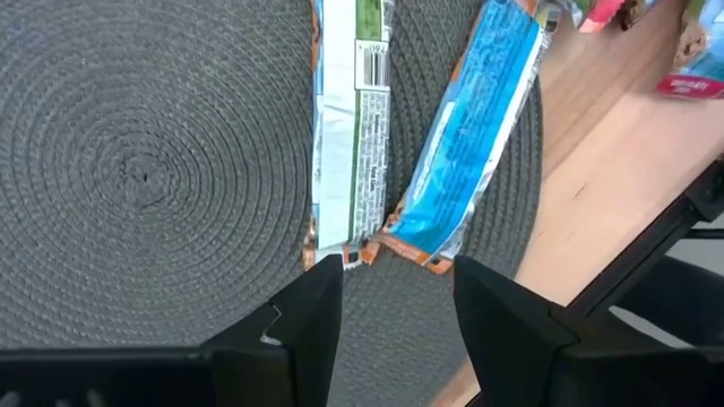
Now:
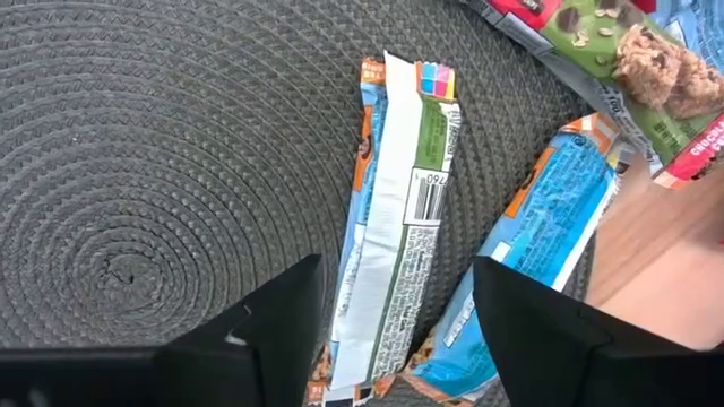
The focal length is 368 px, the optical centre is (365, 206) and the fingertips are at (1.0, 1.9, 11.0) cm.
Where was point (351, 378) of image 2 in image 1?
[335, 237]
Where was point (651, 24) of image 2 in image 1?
out of view
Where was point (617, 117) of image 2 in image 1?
out of view
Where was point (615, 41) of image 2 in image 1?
out of view
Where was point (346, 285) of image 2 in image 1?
[316, 151]
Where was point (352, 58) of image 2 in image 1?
out of view
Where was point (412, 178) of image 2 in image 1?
[356, 48]
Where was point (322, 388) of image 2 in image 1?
[313, 252]
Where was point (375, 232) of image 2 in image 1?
[331, 97]
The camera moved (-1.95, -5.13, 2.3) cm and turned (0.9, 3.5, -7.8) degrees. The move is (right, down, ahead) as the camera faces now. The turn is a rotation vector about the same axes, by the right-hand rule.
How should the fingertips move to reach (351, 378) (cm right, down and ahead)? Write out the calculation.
In image 1: (335, 237)
Lens distortion: small
Without the rotation = (335, 237) rotated by (-0.9, -3.5, 7.8) degrees = (308, 237)
Parallax in y = 237 − 378 = -141 px
Pixels from centre = 237 − 206 = 31 px
Depth = (focal length × move down − pixels from centre × move ahead) / parallax = (368 × (-5.13) − 31 × 2.3) / (-141) = (-1887.84 − 71.3) / (-141) = -1959.14 / (-141) = 13.9 cm
Right of the camera = (x − centre x) × depth / focal length = (351 − 365) × 13.9 / 368 = -0.5 cm
Down from the camera = (y − centre y) × depth / focal length = (378 − 206) × 13.9 / 368 = 6.5 cm
From the fingertips = (right, down, depth) − fingertips = (-0.5, 6.5, 13.9) − (1.0, 1.9, 11.0) = (-1.5, 4.6, 2.9) cm
Would the fingertips close on that exact spot? no
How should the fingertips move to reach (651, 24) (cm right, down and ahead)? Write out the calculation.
In image 1: out of view, so can't triangulate
Depth by eye ≈ 11.9 cm
Right of the camera ≈ 9.4 cm
Down from the camera ≈ -6.0 cm
From the fingertips = (right, down, depth) − fingertips = (9.4, -6.0, 11.9) − (1.0, 1.9, 11.0) = (8.4, -7.9, 0.9) cm
Would the fingertips close on that exact spot? no
